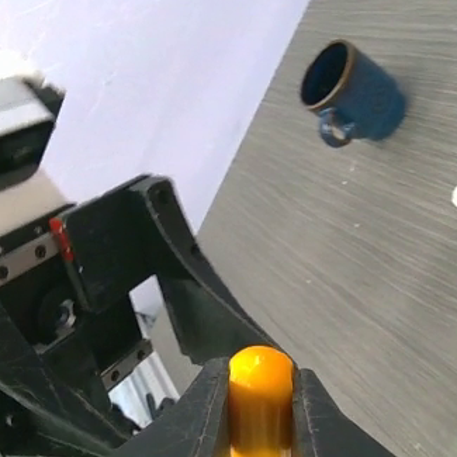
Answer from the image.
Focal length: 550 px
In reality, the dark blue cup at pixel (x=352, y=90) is 0.092 m wide.
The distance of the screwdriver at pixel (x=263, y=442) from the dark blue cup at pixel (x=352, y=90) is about 0.381 m.
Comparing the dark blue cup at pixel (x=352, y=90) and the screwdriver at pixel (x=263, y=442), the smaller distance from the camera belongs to the screwdriver.
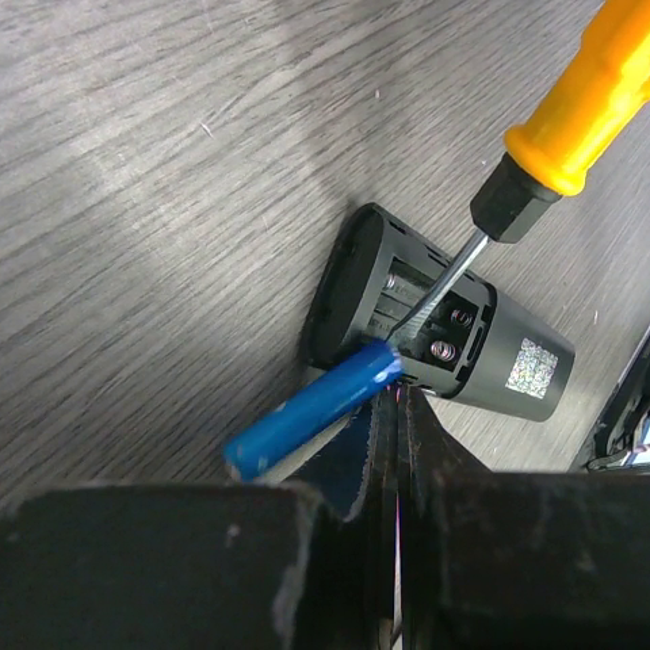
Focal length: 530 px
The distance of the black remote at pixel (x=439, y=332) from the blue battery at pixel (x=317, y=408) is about 0.050 m.
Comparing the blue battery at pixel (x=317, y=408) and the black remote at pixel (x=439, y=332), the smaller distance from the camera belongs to the blue battery.
